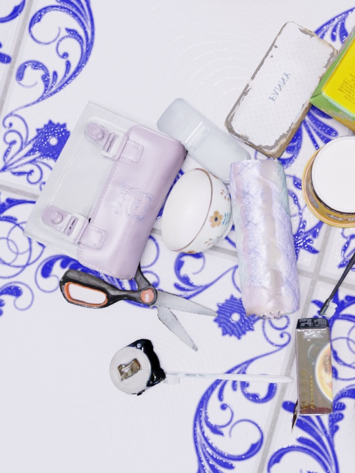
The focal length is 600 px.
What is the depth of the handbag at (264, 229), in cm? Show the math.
Endpoints: (255, 159), (273, 318)
Real span: about 20.2 cm
Apparent span = sqrt((273 - 255)^2 + (318 - 159)^2) = 160 px
Depth = focal length * real span / apparent span = 600 * 20.2 / 160 = 75.8 cm
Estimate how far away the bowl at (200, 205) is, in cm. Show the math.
Endpoints: (196, 167), (195, 253)
Real span: about 11.3 cm
Apparent span = sqrt((196 - 195)^2 + (253 - 167)^2) = 86 px
Depth = focal length * real span / apparent span = 600 * 11.3 / 86 = 78.8 cm
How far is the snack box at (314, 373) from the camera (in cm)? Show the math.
Endpoints: (316, 317), (313, 414)
Real span: about 12.4 cm
Apparent span = sqrt((316 - 313)^2 + (414 - 317)^2) = 97 px
Depth = focal length * real span / apparent span = 600 * 12.4 / 97 = 76.7 cm
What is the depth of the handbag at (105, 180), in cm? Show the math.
Endpoints: (140, 124), (78, 262)
Real span: about 19.8 cm
Apparent span = sqrt((140 - 78)^2 + (262 - 124)^2) = 151 px
Depth = focal length * real span / apparent span = 600 * 19.8 / 151 = 78.7 cm
